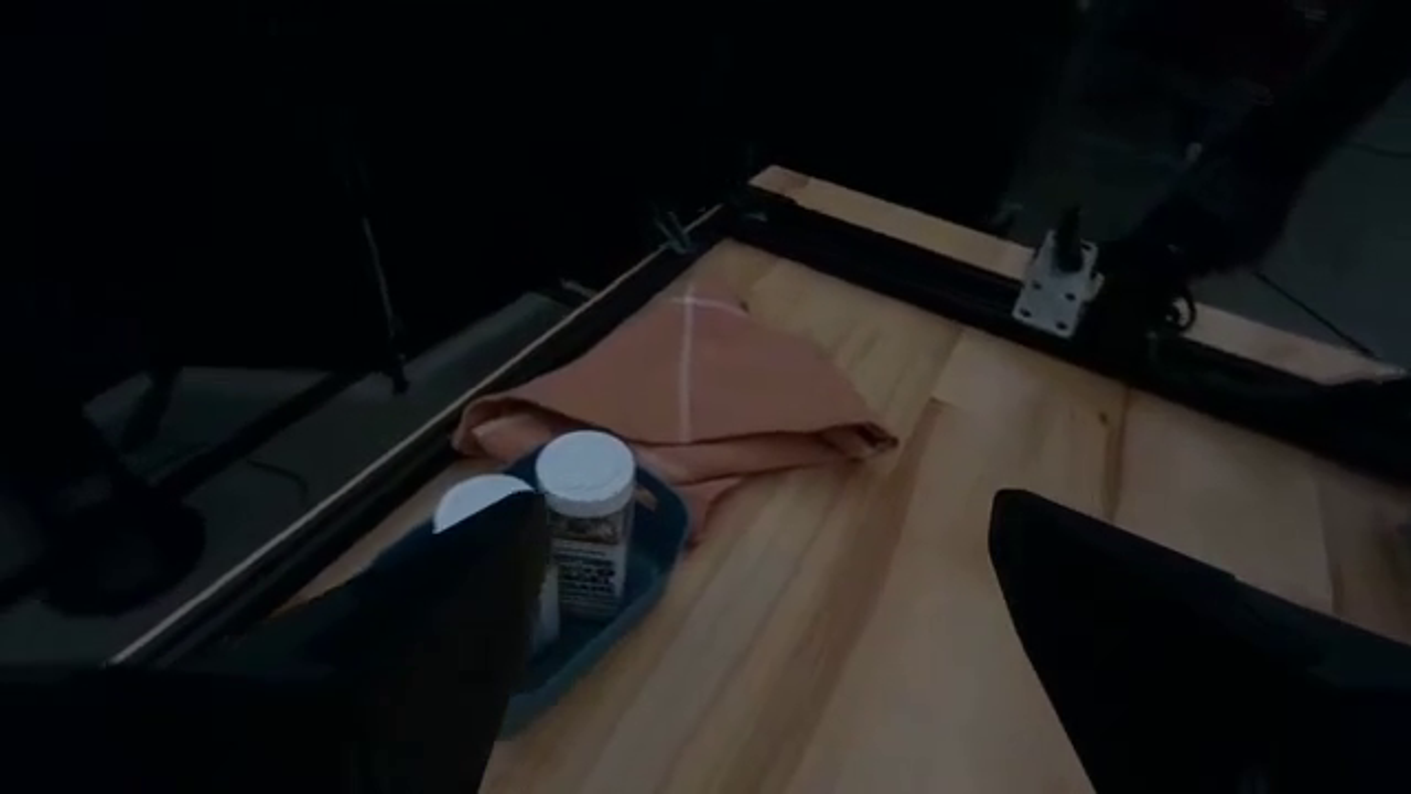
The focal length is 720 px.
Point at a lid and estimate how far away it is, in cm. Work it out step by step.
Pixel: (585, 466)
Opposite edges: (536, 474), (633, 474)
Apparent size = 633 - 536 = 97 px
True size ≈ 4.4 cm
Depth = focal length * true size / apparent size = 720 * 4.4 / 97 = 32.7 cm
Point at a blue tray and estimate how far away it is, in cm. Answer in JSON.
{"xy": [653, 537], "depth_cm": 40.6}
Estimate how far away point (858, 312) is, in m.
0.650
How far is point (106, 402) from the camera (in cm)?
163.1
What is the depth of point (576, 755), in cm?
34.3
